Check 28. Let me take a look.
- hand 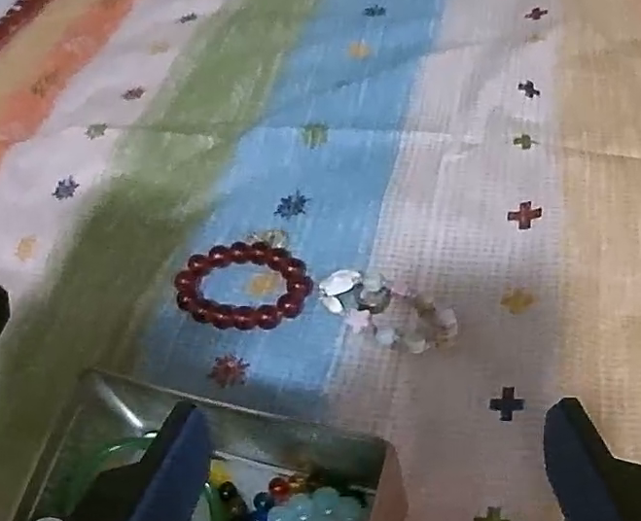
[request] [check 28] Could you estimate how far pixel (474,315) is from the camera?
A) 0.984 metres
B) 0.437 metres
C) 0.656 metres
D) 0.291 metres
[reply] D
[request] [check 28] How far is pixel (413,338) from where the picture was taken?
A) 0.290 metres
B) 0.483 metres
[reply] A
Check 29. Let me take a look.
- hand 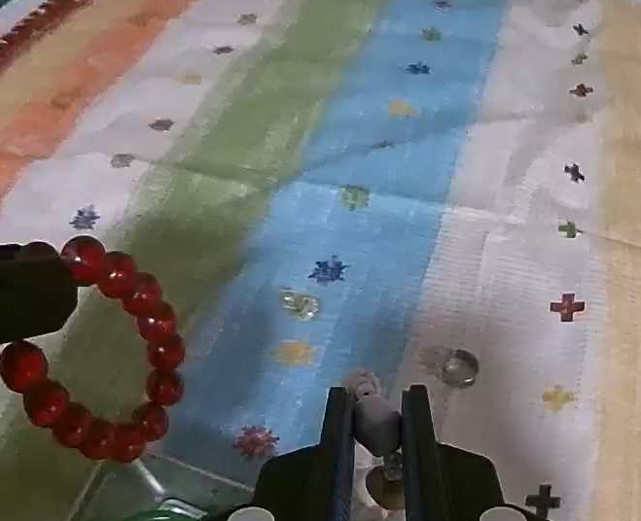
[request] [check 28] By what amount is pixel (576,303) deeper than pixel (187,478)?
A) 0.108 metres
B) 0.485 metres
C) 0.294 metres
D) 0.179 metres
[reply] D
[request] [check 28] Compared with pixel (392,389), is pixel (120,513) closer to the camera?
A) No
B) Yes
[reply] B
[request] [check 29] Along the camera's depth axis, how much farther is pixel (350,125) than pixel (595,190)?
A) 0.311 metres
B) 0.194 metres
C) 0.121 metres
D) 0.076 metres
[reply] D
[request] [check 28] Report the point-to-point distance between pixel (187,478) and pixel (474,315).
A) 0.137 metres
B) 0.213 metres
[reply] B
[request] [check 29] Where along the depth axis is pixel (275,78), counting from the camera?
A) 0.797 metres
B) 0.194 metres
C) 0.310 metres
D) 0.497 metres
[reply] D
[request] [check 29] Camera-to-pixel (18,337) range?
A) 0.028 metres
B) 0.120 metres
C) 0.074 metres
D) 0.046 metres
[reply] B
